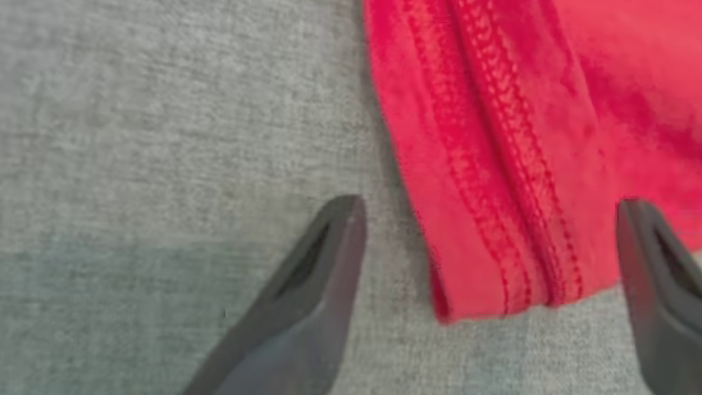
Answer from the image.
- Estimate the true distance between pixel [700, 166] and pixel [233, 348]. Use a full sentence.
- The 3D distance between pixel [700, 166] and pixel [233, 348] comes to 12.5 cm.
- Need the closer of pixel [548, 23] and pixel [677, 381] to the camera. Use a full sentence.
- Of pixel [677, 381] and pixel [548, 23], the one nearer the lens is pixel [677, 381].
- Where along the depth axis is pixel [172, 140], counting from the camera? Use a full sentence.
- Pixel [172, 140] has a depth from the camera of 11.3 cm.
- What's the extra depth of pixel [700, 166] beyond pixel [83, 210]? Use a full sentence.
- In this image, pixel [700, 166] is behind pixel [83, 210] by roughly 3.8 cm.
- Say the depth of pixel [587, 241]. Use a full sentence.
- Pixel [587, 241] has a depth from the camera of 12.8 cm.
